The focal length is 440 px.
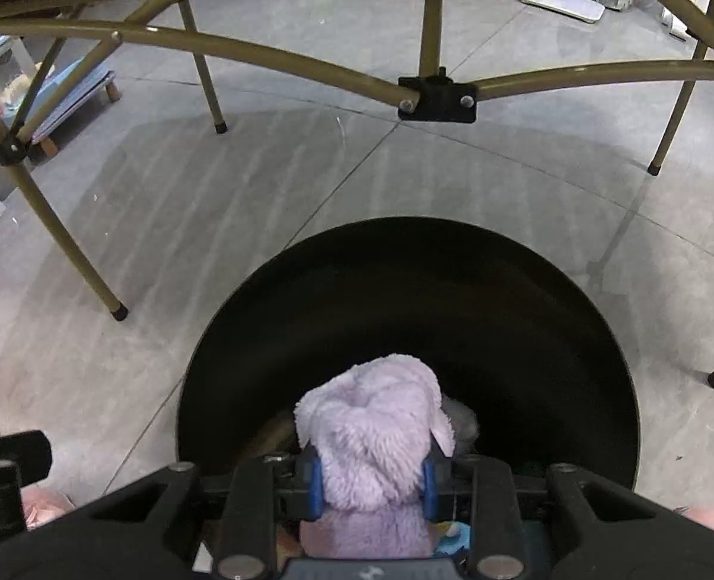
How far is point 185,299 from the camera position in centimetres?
58.4

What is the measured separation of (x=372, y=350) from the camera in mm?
341

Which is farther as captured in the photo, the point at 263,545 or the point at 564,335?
the point at 564,335

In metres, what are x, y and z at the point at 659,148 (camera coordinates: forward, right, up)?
(0.642, 0.549, 0.277)

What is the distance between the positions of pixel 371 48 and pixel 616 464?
1.09m

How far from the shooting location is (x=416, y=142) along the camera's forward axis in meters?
0.74

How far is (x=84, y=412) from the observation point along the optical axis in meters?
0.49

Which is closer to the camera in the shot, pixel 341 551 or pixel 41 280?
pixel 341 551

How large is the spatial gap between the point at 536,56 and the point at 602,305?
0.79 m

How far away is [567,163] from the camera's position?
2.296ft

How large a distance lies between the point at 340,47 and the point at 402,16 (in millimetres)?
309

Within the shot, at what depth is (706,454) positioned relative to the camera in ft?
1.29

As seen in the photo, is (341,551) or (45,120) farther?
(45,120)

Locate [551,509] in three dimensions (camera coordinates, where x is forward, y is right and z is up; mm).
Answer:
(75, 40, -44)

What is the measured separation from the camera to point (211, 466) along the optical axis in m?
0.21

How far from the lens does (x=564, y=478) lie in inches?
3.11

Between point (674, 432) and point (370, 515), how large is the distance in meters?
0.51
